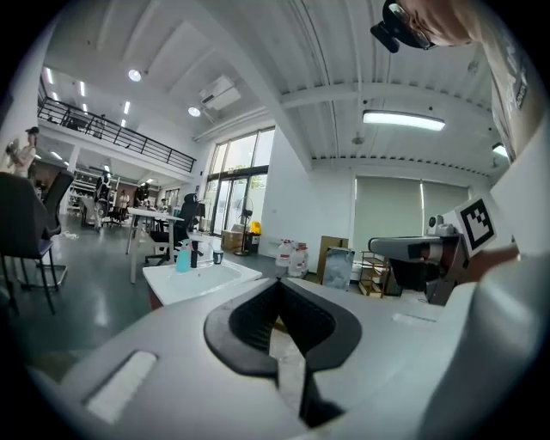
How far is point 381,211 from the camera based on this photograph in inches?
96.20

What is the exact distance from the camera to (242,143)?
15.720ft

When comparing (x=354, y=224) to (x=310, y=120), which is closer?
(x=310, y=120)

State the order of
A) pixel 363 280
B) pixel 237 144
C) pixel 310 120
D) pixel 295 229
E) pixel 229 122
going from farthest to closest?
1. pixel 237 144
2. pixel 229 122
3. pixel 295 229
4. pixel 363 280
5. pixel 310 120

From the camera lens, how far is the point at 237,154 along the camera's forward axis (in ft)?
15.798

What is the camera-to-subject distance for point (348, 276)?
2.071m

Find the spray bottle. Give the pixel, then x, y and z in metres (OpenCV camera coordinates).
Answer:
(183,256), at (-0.532, 0.224, 0.634)

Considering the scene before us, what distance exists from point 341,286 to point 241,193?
3.994m

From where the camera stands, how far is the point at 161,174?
446.7 cm

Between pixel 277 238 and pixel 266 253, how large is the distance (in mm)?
494

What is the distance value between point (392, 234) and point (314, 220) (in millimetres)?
1806

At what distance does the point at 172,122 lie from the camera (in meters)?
4.099

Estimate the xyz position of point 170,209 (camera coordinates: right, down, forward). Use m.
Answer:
(-5.149, -0.398, 5.284)

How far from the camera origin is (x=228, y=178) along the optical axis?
15.542 ft

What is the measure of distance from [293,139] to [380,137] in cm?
155.4

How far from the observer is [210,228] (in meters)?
4.859

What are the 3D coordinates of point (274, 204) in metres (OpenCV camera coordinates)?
(-0.058, -0.362, 3.486)
